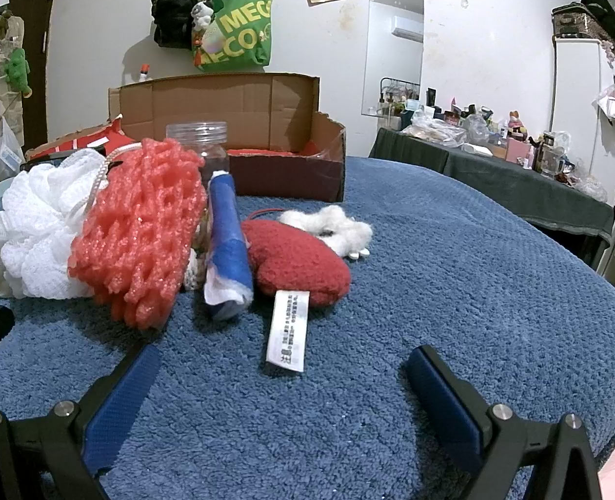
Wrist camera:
the spot at pixel <332, 91> z distance from camera (inches) ... 50
more distant of the spot at pixel <296, 481> / the spot at pixel <245, 393> ... spot at pixel <245, 393>
viewer distance to the spot at pixel <310, 407> (inches) ... 3
direct distance the spot at pixel <296, 481>–the spot at pixel <434, 94> (inches) ... 64
viewer distance to the spot at pixel <48, 250> (inches) ... 4
range to the spot at pixel <434, 94> (inches) ... 50
